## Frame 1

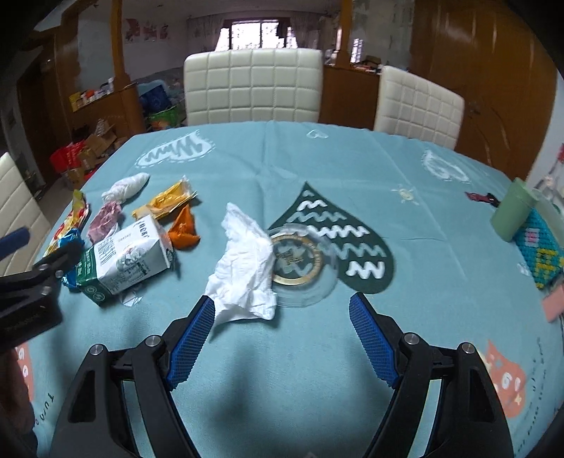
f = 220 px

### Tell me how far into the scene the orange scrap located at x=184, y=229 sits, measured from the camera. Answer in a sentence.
From where the picture was taken, the orange scrap located at x=184, y=229 is about 0.21 m away.

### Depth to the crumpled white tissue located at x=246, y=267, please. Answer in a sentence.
In this image, the depth of the crumpled white tissue located at x=246, y=267 is roughly 0.17 m.

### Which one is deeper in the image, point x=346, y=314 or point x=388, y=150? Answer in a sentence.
Ranking point x=388, y=150 and point x=346, y=314 by depth, the farther comes out as point x=388, y=150.

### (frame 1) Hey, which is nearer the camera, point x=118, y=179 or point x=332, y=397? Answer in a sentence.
Depth-wise, of point x=118, y=179 and point x=332, y=397, the nearer is point x=332, y=397.

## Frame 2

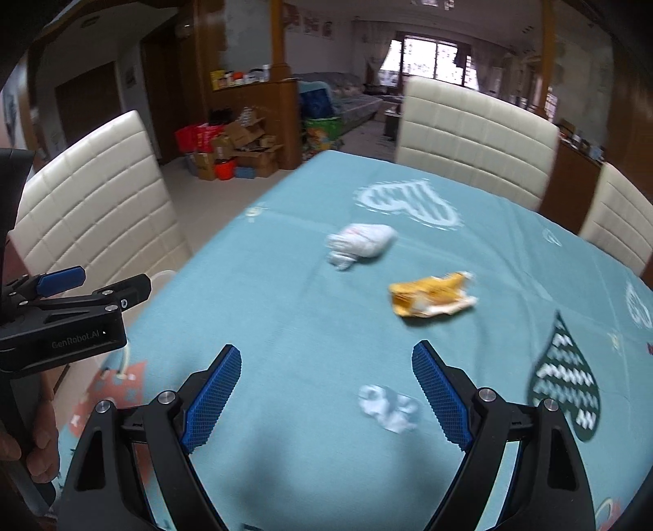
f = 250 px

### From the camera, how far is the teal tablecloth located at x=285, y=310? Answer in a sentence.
In camera coordinates, the teal tablecloth located at x=285, y=310 has a depth of 0.23 m.

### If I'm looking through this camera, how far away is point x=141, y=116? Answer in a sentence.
The picture puts point x=141, y=116 at a depth of 2.26 m.

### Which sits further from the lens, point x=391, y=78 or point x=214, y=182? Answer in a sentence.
Ranking point x=214, y=182 and point x=391, y=78 by depth, the farther comes out as point x=391, y=78.

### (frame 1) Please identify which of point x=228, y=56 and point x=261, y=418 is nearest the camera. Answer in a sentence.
Between point x=228, y=56 and point x=261, y=418, the lens is nearest to point x=261, y=418.

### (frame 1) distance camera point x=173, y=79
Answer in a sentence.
By my estimate, point x=173, y=79 is 3.03 m from the camera.

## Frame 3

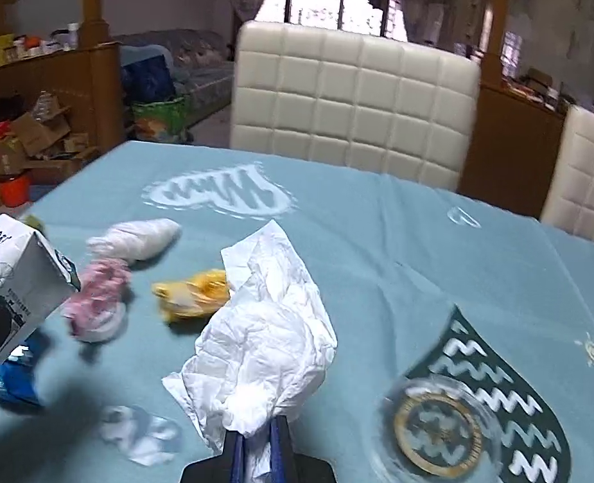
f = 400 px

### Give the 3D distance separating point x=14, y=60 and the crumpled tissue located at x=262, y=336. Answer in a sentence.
The actual distance between point x=14, y=60 and the crumpled tissue located at x=262, y=336 is close to 2.80 m.

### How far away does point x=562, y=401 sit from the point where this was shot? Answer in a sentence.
The scene depth at point x=562, y=401 is 0.24 m.

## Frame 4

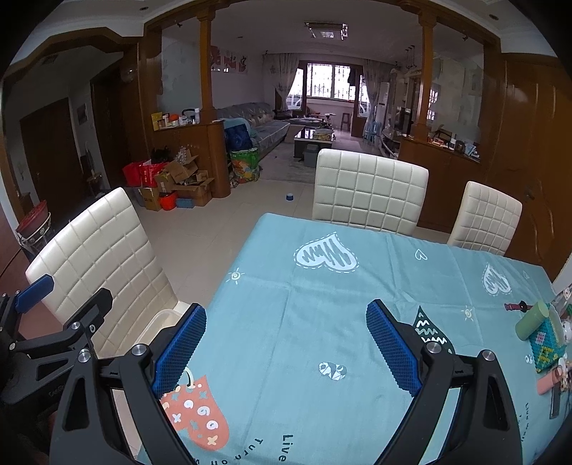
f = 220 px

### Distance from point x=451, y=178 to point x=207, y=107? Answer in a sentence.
The direct distance between point x=207, y=107 and point x=451, y=178 works out to 2.52 m.

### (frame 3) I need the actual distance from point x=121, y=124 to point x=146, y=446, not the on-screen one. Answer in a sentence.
A string stretched from point x=121, y=124 to point x=146, y=446 would measure 2.38 m.

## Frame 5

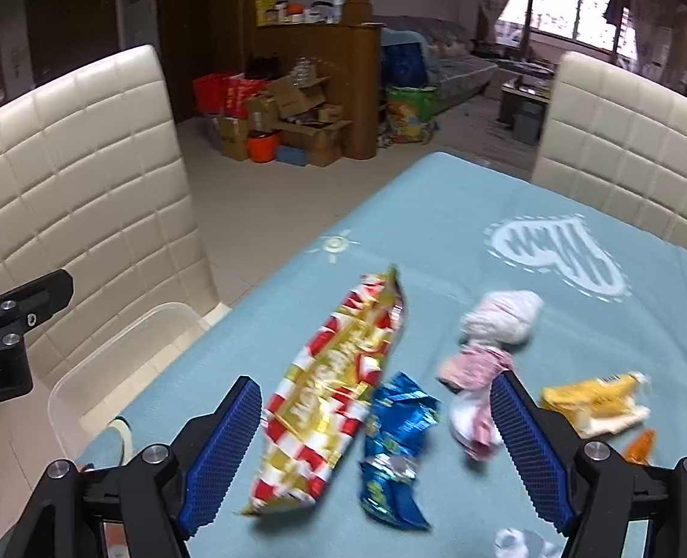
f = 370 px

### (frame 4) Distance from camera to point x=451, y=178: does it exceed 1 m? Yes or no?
yes

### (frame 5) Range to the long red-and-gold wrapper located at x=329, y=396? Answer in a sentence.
The long red-and-gold wrapper located at x=329, y=396 lies at roughly 0.23 m from the camera.

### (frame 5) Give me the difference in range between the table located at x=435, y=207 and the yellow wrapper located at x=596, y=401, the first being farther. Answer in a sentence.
The extra depth of the table located at x=435, y=207 over the yellow wrapper located at x=596, y=401 is 0.21 m.

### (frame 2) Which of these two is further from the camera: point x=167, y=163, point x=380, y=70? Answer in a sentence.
Looking at point x=167, y=163 and point x=380, y=70, the one further back is point x=380, y=70.

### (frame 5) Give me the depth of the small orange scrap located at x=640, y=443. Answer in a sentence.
The small orange scrap located at x=640, y=443 appears at a camera distance of 0.17 m.

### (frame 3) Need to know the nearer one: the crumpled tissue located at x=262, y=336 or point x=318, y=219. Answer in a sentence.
Of the two, the crumpled tissue located at x=262, y=336 and point x=318, y=219, the one nearest the camera is the crumpled tissue located at x=262, y=336.

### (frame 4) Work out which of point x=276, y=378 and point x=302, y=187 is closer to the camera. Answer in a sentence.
Depth-wise, of point x=276, y=378 and point x=302, y=187, the nearer is point x=276, y=378.

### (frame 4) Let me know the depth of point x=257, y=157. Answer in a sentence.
The scene depth at point x=257, y=157 is 2.67 m.

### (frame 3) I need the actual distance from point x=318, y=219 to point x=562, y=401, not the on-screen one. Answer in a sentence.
The distance separating point x=318, y=219 and point x=562, y=401 is roughly 0.29 m.

